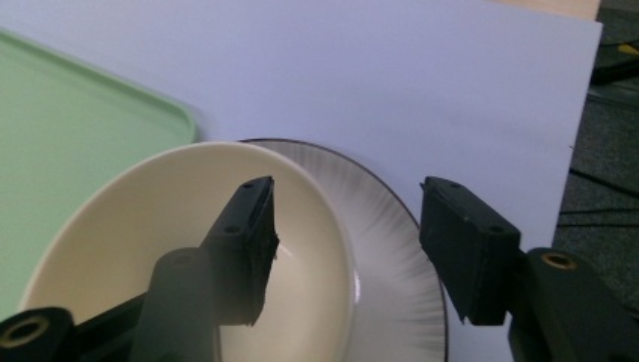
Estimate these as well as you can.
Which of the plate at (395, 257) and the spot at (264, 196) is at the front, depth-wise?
the spot at (264, 196)
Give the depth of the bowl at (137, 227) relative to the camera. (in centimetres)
about 14.7cm
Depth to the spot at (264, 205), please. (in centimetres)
about 8.5cm
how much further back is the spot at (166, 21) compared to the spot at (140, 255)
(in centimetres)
about 15.5cm
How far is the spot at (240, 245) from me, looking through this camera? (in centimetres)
about 6.9cm
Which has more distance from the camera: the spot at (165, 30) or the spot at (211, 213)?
the spot at (165, 30)
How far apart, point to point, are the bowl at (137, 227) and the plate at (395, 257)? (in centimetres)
about 12.5cm
